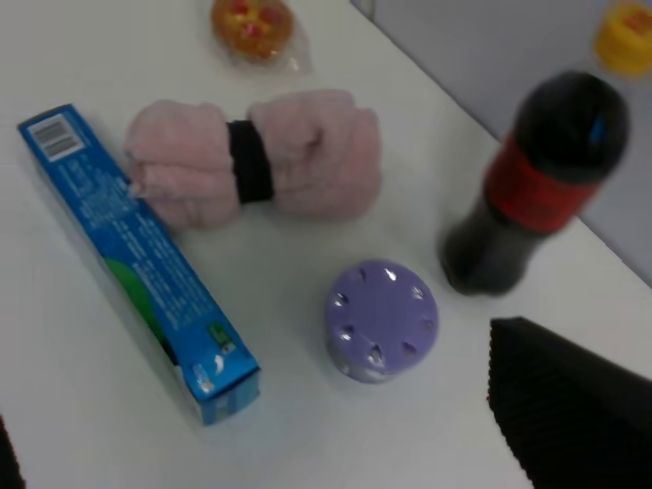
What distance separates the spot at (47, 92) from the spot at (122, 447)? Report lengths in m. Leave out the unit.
0.291

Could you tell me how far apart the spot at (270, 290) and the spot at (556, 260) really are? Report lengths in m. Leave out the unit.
0.224

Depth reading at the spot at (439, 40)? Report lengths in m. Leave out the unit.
0.541

